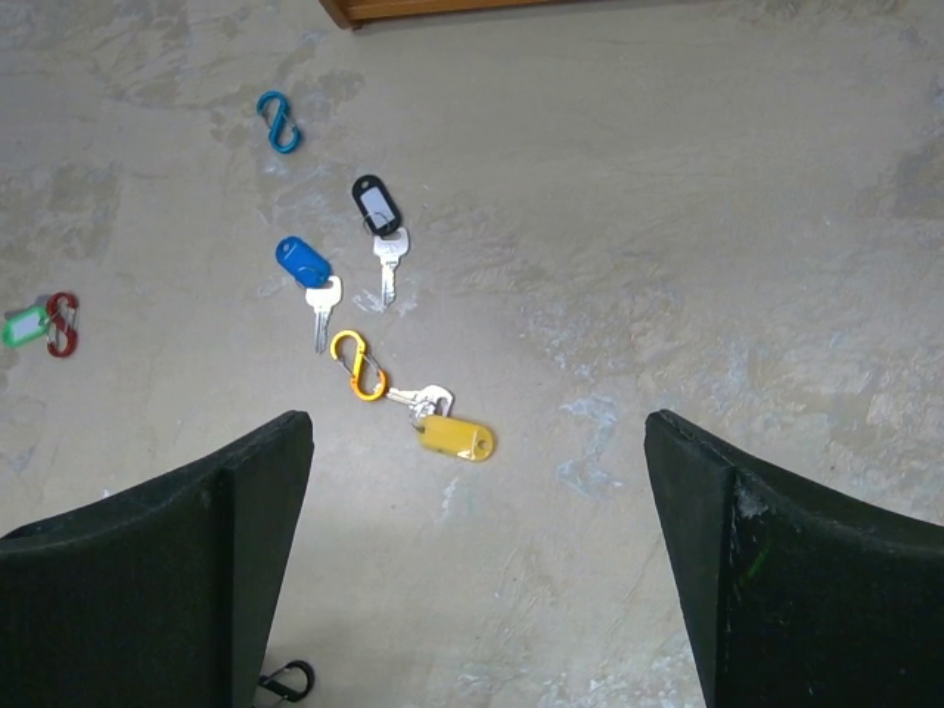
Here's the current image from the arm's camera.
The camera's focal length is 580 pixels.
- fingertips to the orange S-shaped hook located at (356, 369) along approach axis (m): 0.147
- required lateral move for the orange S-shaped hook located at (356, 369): left
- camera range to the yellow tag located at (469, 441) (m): 0.346
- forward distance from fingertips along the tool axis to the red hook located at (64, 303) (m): 0.234
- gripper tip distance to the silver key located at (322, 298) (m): 0.268
